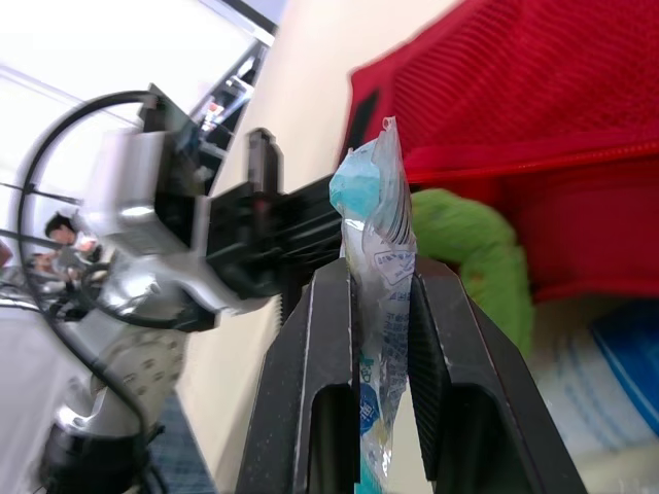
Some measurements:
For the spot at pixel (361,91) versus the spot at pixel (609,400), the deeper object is the spot at pixel (361,91).
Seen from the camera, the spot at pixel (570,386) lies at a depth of 5 inches.
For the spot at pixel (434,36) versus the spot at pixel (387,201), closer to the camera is the spot at pixel (387,201).
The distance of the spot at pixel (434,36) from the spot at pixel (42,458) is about 13 inches.
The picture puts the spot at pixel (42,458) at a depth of 9 inches.
